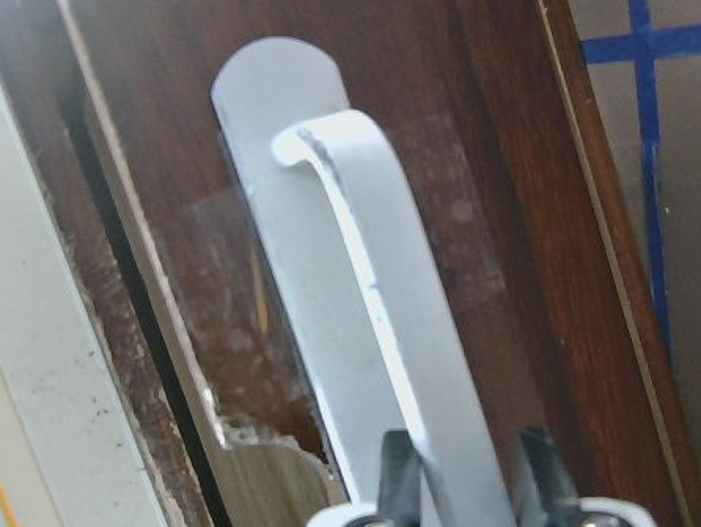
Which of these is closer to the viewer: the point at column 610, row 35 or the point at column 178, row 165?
The point at column 178, row 165.
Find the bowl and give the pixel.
Bowl not visible.
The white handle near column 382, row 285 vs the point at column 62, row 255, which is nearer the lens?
The white handle near column 382, row 285.
